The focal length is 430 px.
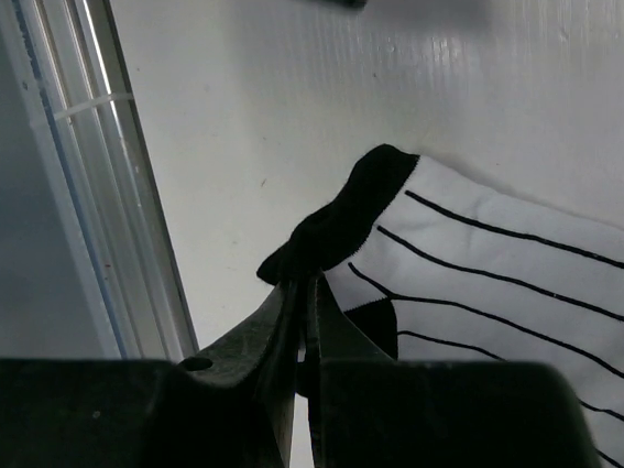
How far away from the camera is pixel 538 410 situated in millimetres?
31

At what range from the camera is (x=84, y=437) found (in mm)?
31

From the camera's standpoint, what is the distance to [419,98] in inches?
5.84

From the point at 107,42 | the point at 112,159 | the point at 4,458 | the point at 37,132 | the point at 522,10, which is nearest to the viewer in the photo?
the point at 4,458

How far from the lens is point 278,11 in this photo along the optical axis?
0.551 ft

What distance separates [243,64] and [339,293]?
10.5 cm

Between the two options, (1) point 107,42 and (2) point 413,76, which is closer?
(2) point 413,76

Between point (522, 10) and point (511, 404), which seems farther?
point (522, 10)

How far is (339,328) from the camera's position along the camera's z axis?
95mm

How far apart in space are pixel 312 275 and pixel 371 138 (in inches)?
2.32

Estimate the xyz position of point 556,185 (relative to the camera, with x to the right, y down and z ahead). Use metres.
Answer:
(0.077, -0.015, 0.133)

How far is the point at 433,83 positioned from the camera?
0.145 metres

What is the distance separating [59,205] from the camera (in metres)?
0.295

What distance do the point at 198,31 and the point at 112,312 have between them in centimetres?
19.9

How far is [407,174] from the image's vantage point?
5.85 inches

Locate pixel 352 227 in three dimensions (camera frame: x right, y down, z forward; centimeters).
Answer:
(1.4, -0.2, 15.0)

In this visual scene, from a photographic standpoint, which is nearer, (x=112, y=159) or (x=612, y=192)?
(x=612, y=192)

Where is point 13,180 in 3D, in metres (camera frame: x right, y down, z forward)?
(-0.223, -0.040, 0.324)

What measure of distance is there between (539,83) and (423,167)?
0.141ft

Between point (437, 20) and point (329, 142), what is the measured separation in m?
0.059

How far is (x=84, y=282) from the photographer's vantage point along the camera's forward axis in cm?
30.7

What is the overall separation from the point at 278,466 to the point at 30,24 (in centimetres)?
28.7

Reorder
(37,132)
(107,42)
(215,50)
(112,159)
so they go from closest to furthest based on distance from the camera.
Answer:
(215,50)
(107,42)
(112,159)
(37,132)
